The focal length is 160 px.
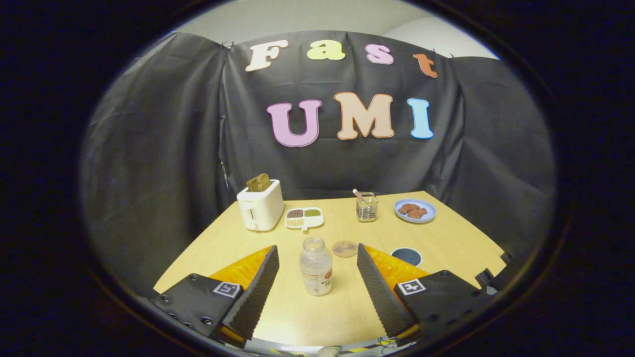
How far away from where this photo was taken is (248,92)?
77.2cm

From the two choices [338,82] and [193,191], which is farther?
[338,82]

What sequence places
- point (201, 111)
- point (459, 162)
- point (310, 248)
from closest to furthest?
1. point (310, 248)
2. point (201, 111)
3. point (459, 162)

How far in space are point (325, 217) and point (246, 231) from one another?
32.7cm

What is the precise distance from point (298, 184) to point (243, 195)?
46.9 centimetres

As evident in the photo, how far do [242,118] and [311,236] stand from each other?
84.3 centimetres

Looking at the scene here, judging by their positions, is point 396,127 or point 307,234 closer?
point 307,234

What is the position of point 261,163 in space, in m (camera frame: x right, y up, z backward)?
(-0.363, 0.143, -0.921)

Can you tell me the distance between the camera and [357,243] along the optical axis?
487 mm

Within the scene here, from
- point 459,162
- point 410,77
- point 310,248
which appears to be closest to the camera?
point 310,248

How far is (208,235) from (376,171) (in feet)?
3.145

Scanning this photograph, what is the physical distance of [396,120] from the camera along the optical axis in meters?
0.847

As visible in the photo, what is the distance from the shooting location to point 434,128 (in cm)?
83.7

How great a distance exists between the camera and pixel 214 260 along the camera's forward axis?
1.208ft

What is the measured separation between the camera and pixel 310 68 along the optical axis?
0.735 metres

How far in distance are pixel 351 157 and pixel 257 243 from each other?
71.1 centimetres

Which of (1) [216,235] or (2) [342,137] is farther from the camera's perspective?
(2) [342,137]

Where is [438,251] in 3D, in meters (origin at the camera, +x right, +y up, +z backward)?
(0.376, -0.245, -0.380)

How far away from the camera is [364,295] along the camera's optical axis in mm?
278

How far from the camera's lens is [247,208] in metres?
0.515

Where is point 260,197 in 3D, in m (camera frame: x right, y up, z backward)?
(-0.208, -0.048, -0.522)

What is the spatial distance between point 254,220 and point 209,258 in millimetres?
234

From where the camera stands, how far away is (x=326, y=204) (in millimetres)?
799
